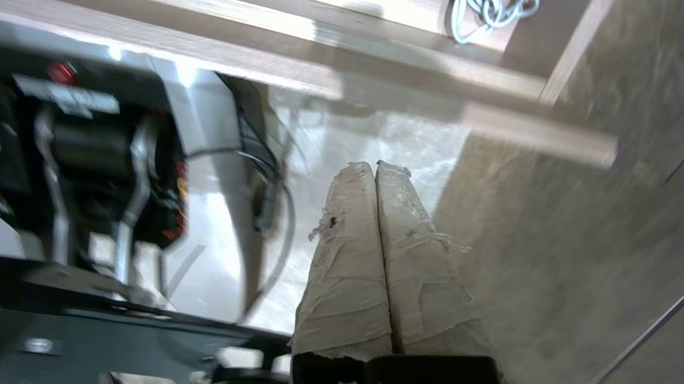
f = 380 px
- Measure the straight-line distance from the spot at (223, 196) to the spot at (239, 224). [centimeters]
- ~6.2 centimetres.
- What is the distance between the spot at (560, 61) and the spot at (202, 163), measured point to point, in centimeters?
- ~47.4 centimetres.
- Find the depth of the spot at (191, 182). [centimeters]
- ~58.4 centimetres.
